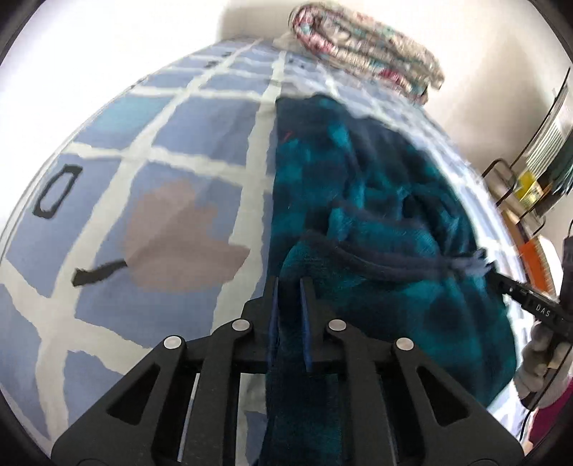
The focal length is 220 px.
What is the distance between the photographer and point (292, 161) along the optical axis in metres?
0.200

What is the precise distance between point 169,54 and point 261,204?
56.4cm

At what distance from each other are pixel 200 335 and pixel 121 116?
0.323 metres

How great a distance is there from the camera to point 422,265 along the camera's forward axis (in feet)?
0.491

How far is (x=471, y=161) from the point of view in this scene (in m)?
1.459

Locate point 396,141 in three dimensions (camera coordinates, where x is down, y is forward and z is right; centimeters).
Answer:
(-15.3, 34.3, 19.8)

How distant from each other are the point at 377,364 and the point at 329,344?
1.9 cm

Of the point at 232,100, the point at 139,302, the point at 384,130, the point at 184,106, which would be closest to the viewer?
the point at 139,302

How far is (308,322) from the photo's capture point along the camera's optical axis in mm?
79

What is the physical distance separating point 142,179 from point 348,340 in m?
0.217

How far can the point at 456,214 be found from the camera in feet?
0.721

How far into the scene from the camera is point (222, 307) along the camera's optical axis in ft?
0.468

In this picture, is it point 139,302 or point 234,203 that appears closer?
point 139,302

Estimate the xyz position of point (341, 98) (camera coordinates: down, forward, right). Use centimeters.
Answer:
(-30.8, 45.9, 13.2)

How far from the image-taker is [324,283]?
0.130 meters

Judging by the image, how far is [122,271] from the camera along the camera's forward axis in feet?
0.429

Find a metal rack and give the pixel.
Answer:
[514, 179]

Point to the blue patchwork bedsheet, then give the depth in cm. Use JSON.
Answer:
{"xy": [161, 143], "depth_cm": 21.5}

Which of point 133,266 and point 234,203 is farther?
point 234,203
